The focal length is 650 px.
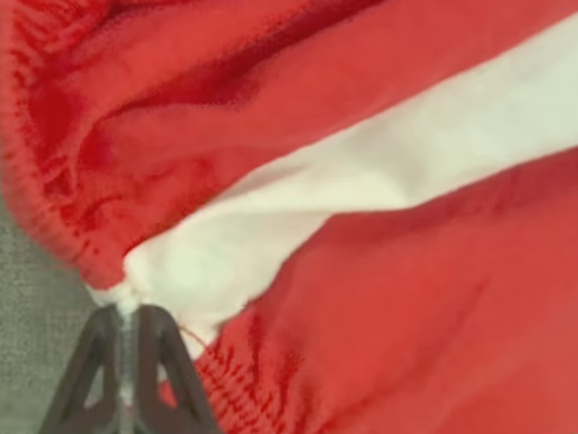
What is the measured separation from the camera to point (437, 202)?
0.136 meters

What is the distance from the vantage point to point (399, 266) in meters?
0.131

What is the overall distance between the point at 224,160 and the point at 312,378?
45 millimetres

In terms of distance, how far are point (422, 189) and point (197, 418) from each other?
0.064 meters

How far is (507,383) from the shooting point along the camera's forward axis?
0.490 feet

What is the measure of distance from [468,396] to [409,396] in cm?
1.6

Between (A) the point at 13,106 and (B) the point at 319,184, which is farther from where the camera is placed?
(B) the point at 319,184

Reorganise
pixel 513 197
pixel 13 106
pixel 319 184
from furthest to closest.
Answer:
pixel 513 197
pixel 319 184
pixel 13 106

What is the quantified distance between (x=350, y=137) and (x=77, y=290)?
53 mm

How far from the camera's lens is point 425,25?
0.112 meters

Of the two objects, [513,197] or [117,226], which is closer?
[117,226]

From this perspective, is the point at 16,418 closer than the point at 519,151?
Yes

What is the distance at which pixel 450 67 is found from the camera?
4.54 inches

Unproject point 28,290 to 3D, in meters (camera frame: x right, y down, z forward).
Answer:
(-0.043, 0.012, 0.100)

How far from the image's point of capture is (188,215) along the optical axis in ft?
0.354

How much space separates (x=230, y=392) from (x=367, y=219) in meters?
0.042

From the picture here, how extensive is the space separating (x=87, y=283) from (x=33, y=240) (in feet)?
0.038

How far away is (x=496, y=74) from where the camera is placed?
0.391 feet

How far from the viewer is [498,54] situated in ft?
0.387

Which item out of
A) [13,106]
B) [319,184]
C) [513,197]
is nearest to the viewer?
[13,106]

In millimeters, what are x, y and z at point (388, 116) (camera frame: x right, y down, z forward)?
(16, -17, 116)

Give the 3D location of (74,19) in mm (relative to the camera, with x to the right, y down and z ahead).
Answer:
(-34, -32, 98)

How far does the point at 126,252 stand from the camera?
4.02 inches
